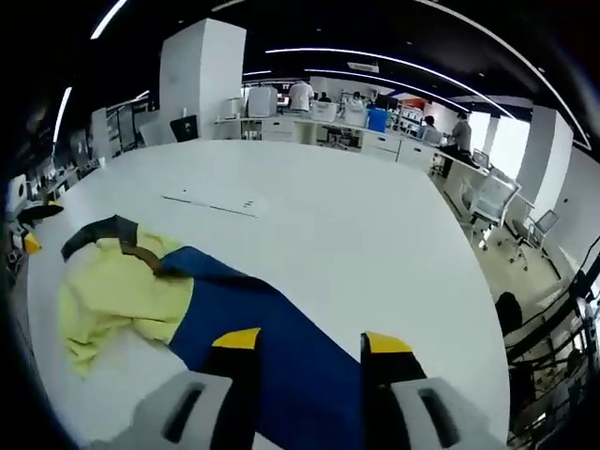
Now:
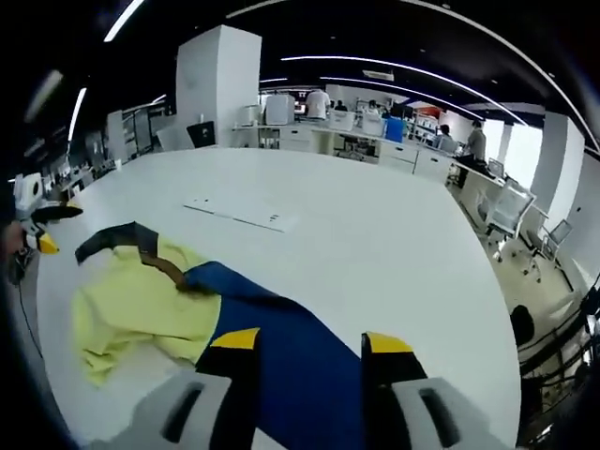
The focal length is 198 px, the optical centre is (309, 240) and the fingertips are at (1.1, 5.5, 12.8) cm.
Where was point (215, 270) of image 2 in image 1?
[190, 255]
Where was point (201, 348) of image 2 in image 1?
[173, 329]
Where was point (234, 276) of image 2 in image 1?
[208, 259]
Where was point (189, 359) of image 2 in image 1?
[162, 340]
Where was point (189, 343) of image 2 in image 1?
[163, 325]
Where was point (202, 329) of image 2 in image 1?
[175, 311]
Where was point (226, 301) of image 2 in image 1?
[198, 283]
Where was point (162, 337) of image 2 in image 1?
[138, 319]
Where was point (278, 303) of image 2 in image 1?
[247, 283]
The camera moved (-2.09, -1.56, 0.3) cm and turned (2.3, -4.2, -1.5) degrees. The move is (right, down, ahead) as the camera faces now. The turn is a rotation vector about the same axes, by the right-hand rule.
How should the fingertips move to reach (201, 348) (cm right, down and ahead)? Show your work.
Match in image 1: (173, 329)
Lens distortion: too large to triangulate
Estimated depth ≈ 16.2 cm
Right of the camera ≈ -11.3 cm
Down from the camera ≈ 11.2 cm
Offset = (right, down, depth) − fingertips = (-11.3, 11.2, 16.2) − (1.1, 5.5, 12.8) = (-12.4, 5.7, 3.4) cm
Would the fingertips close on that exact spot? no
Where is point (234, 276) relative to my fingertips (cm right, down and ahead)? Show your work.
Match in image 1: (208, 259)
Lens distortion: too large to triangulate
Estimated depth ≈ 24.2 cm
Right of the camera ≈ -9.7 cm
Down from the camera ≈ 4.6 cm
Offset = (right, down, depth) − fingertips = (-9.7, 4.6, 24.2) − (1.1, 5.5, 12.8) = (-10.8, -0.9, 11.4) cm
Would the fingertips close on that exact spot? no
